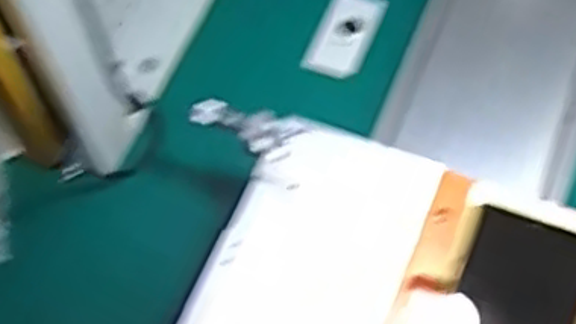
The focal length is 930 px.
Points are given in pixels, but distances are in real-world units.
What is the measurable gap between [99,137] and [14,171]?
65 mm

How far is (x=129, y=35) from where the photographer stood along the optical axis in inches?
27.63

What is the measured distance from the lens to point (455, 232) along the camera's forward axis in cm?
52.8

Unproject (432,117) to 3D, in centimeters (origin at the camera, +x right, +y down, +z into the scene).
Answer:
(9.9, -3.1, 63.2)

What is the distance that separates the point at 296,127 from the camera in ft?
1.951

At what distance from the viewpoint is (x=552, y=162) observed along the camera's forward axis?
2.022ft

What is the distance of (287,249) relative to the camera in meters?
0.567

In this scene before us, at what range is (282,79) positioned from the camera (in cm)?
72.7

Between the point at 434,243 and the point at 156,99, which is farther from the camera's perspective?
the point at 156,99

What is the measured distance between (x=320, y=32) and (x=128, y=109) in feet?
0.535

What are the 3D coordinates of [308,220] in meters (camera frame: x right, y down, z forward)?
(0.013, 0.036, 0.575)

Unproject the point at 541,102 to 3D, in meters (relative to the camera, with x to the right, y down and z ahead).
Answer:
(0.175, -0.041, 0.631)

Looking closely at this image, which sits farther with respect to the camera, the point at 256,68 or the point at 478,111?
the point at 256,68

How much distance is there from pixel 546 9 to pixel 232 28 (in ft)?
0.804

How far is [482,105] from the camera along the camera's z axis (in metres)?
0.634

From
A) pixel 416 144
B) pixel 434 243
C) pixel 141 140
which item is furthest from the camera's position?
pixel 141 140

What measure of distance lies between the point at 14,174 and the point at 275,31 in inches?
8.87

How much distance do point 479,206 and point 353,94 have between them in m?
0.218

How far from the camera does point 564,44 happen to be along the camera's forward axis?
0.649 m

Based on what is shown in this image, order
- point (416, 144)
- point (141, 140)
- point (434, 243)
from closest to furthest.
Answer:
point (434, 243)
point (416, 144)
point (141, 140)

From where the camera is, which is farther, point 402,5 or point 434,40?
point 402,5

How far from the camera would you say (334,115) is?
724mm
